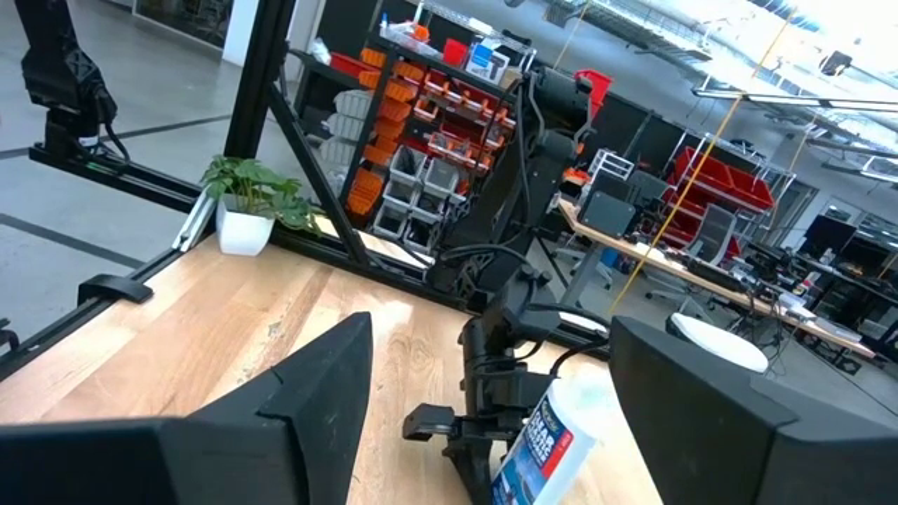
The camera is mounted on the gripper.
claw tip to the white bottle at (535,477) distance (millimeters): 311
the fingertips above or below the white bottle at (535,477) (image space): above
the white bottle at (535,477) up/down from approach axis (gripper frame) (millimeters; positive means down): 242
